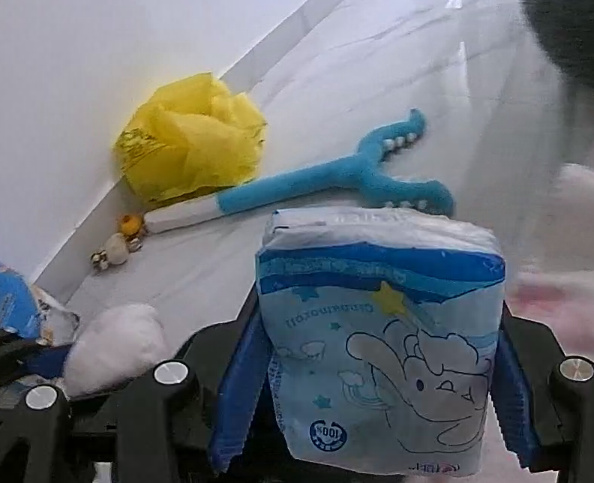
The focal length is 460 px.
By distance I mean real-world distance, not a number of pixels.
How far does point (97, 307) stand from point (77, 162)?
1.003ft

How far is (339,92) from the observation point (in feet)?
3.73

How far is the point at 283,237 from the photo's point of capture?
0.10 meters

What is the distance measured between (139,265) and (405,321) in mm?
925

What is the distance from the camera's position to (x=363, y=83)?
1.14 m

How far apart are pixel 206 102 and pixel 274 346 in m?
0.94

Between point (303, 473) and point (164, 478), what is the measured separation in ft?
1.88

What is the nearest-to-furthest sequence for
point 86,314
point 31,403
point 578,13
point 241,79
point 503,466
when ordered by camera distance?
1. point 31,403
2. point 503,466
3. point 578,13
4. point 86,314
5. point 241,79

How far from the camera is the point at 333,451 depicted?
0.12 m

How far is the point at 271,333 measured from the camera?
107mm

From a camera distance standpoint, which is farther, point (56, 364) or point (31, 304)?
point (31, 304)

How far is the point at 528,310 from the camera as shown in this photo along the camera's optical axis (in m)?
0.21

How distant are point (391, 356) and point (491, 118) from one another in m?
0.96

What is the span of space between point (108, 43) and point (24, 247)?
1.526 feet

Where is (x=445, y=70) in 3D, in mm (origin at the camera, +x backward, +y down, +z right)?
(-1077, -434, 374)

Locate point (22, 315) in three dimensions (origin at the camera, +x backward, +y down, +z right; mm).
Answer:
(-743, 155, -512)

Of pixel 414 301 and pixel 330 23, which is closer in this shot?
pixel 414 301

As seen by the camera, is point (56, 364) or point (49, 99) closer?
point (56, 364)

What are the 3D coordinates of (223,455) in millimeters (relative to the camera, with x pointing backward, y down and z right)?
(-76, 38, -14)

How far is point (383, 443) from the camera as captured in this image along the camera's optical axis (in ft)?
0.36

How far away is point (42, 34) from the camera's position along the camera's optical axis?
2.447 ft

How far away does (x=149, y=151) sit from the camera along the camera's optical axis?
36.21 inches

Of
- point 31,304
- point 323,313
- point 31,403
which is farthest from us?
point 31,304
